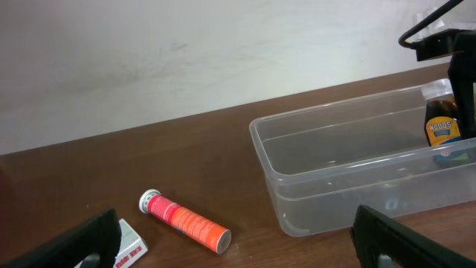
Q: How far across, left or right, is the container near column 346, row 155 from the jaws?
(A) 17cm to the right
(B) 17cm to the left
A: A
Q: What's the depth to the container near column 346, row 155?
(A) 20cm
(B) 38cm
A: B
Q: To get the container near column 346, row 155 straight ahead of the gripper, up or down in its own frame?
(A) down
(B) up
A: A
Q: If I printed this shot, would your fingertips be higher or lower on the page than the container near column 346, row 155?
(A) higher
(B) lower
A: B
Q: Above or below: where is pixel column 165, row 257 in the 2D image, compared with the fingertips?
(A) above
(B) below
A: B
